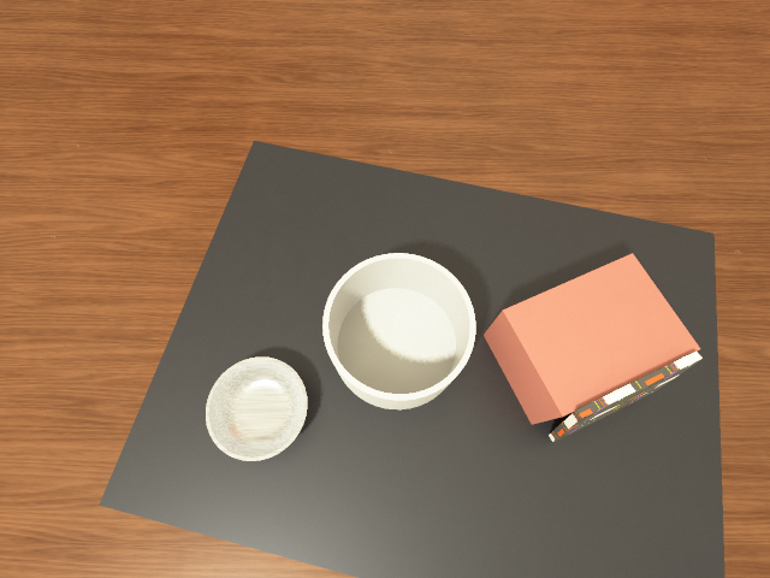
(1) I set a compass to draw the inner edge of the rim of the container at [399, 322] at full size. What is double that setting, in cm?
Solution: 11.7 centimeters.
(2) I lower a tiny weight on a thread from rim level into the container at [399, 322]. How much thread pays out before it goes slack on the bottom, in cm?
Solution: 7.0 centimeters.
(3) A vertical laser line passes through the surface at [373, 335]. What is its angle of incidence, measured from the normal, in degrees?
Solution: 0°.
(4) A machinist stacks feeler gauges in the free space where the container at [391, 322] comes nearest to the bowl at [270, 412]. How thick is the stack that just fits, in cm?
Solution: 3.1 centimeters.
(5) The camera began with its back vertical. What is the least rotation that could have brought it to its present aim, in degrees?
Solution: 69°.
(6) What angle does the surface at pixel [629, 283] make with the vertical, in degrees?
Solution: 90°.
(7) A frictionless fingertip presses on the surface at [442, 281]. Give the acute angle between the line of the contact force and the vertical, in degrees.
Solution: 89°.
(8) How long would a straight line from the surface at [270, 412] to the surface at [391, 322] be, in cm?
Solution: 14.1 centimeters.
